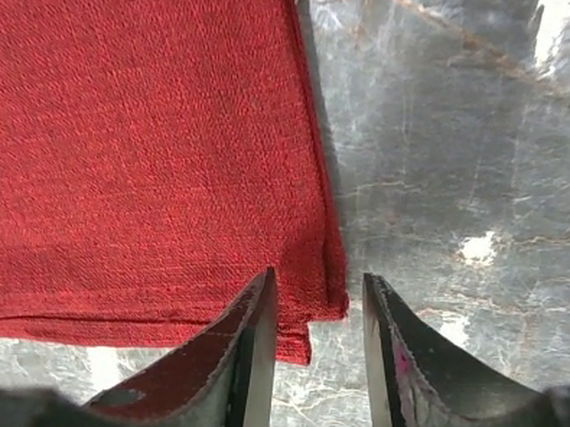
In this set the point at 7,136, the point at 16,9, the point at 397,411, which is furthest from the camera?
the point at 7,136

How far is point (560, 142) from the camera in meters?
0.13

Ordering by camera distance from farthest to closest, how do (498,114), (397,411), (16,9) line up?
(16,9), (498,114), (397,411)

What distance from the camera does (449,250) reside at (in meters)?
0.15

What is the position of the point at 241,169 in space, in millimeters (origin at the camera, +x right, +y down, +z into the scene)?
(-11, -12, 149)

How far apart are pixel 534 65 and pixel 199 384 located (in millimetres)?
96

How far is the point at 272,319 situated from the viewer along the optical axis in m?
0.13

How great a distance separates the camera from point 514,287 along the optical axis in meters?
0.15

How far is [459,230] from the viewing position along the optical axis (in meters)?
0.14

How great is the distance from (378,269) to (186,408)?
0.10 meters

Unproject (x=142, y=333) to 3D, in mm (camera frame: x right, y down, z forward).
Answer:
(-46, 39, 188)

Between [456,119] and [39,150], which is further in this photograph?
[39,150]

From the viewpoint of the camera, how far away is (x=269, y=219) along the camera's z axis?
0.507ft

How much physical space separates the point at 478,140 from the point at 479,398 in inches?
3.05

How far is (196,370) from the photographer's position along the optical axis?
0.284 ft

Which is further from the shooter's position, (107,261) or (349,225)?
(107,261)

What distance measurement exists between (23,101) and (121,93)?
0.103ft

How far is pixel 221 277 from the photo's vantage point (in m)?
0.17

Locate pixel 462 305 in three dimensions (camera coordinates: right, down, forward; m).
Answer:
(0.050, 0.026, 0.156)

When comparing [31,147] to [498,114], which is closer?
[498,114]

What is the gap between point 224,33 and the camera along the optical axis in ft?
0.44

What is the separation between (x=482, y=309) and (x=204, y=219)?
83 millimetres

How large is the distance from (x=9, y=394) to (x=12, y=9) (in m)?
0.14
